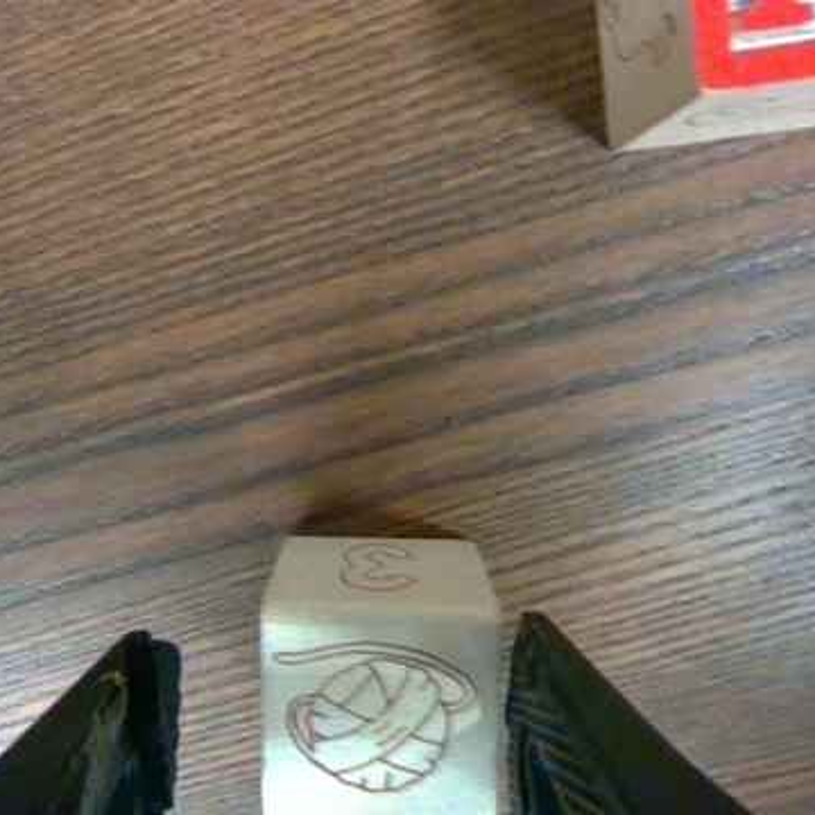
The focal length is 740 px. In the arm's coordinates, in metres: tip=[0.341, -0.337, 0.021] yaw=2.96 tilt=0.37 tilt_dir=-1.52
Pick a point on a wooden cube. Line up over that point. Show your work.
Wooden cube: at (383, 612)
Spot straight below the gripper: (309, 668)
Offset right in the image: about 0.009 m
Offset up in the image: about 0.011 m
Image right, in the arm's axes = (cos(yaw), sin(yaw)) = (cos(2.96), sin(2.96)) = (-0.984, 0.181)
Image up, in the arm's axes = (-sin(yaw), cos(yaw)) = (-0.181, -0.984)
Move = offset right * image right + offset up * image up = 0.009 * (-0.984, 0.181) + 0.011 * (-0.181, -0.984) = (-0.011, -0.009) m
Target = tip + move = (0.341, -0.337) + (-0.011, -0.009) = (0.330, -0.346) m
Length of the move = sqrt((-0.011)^2 + (-0.009)^2) = 0.014 m
Lined up to begin with (within 0.02 m)? 0.014 < 0.02, so yes
